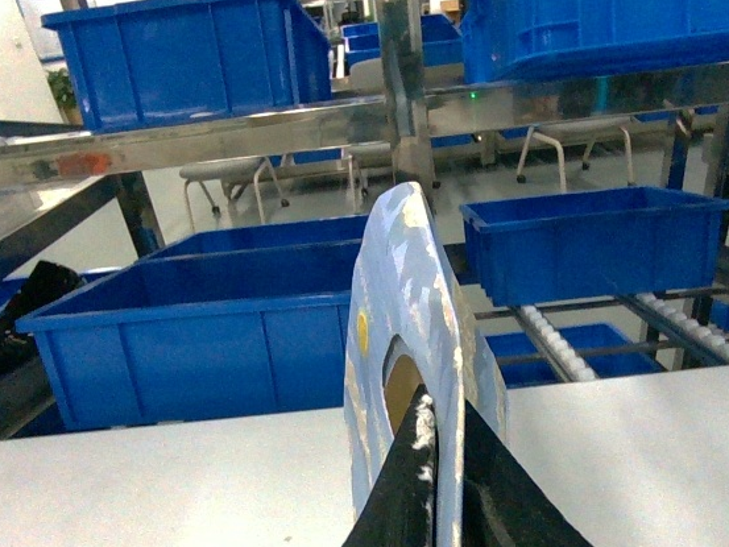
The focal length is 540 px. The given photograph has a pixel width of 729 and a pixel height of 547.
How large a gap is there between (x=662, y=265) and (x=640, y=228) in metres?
0.095

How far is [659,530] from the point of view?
17.47 inches

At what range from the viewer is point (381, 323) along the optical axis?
137 millimetres

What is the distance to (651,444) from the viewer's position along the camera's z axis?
0.528m

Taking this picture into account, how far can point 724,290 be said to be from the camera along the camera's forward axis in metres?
1.057

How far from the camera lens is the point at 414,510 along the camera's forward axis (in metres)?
0.066

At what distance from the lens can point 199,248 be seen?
1345 millimetres

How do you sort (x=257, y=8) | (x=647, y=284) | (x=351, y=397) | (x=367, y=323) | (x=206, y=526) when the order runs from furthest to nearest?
(x=647, y=284), (x=257, y=8), (x=206, y=526), (x=351, y=397), (x=367, y=323)

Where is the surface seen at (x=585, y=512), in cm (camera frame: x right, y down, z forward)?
(20.3, 22.0, 47.2)

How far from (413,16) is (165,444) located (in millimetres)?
536

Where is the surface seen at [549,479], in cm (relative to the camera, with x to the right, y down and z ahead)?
(18.1, 20.3, 50.9)

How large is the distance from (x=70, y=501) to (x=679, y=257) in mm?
1071

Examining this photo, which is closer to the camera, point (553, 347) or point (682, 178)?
point (553, 347)

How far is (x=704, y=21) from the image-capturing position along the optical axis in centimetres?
45.8

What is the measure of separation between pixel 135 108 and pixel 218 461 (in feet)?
1.724

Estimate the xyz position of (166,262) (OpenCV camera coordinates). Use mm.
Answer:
(-382, -20, 1040)

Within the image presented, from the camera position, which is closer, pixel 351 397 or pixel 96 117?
pixel 351 397

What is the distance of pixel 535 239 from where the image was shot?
3.333ft

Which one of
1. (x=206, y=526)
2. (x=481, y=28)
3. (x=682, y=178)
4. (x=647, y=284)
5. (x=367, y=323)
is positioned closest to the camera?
(x=367, y=323)

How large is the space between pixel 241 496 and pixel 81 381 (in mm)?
319

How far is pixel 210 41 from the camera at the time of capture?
0.761 m

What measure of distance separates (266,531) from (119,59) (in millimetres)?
668

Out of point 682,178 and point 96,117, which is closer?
point 96,117
